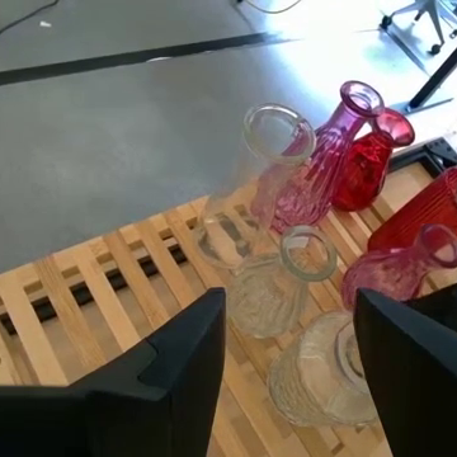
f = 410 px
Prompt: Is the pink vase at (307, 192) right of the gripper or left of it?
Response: right

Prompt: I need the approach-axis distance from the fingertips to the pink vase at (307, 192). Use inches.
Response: about 9.7 inches

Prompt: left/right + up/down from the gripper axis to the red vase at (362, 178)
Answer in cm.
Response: 9.5 centimeters to the right; 3.0 centimeters down

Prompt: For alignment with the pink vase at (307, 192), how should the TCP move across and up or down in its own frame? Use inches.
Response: 1.5 inches to the right; 1.3 inches down

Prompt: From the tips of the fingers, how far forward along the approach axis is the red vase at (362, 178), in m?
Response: about 0.293 meters

